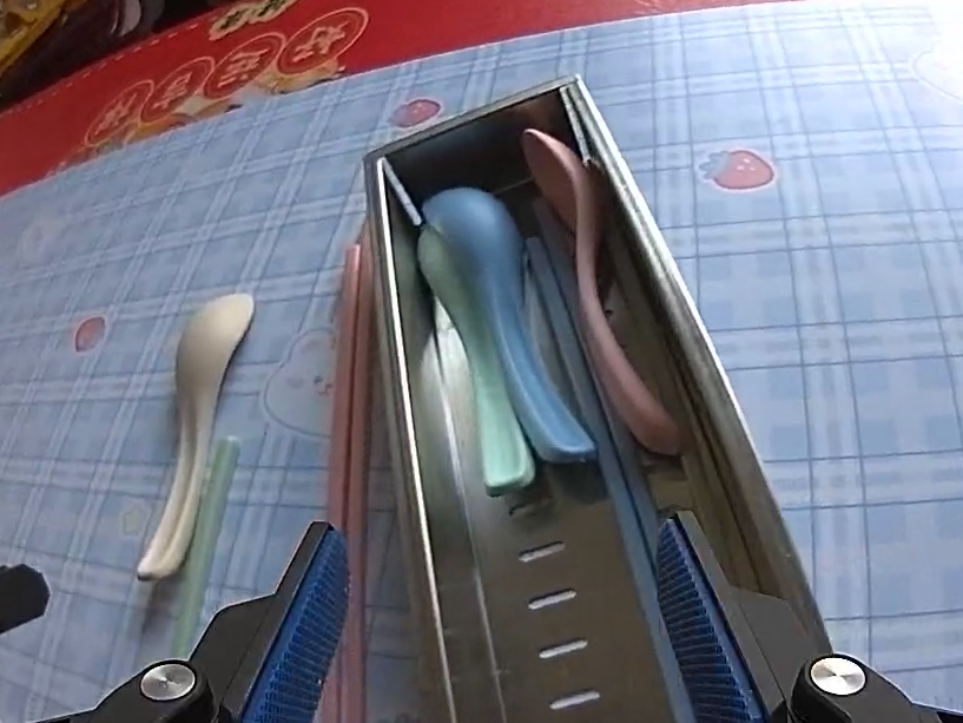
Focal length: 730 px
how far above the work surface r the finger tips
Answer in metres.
0.087 meters
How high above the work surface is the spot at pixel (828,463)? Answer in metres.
0.000 meters
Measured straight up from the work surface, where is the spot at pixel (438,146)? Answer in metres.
0.033 meters
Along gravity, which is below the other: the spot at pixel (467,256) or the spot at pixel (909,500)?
the spot at pixel (909,500)
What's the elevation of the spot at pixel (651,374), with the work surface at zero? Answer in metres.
0.015 meters
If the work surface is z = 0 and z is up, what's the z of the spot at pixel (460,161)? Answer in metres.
0.023 meters
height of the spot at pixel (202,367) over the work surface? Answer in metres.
0.015 meters
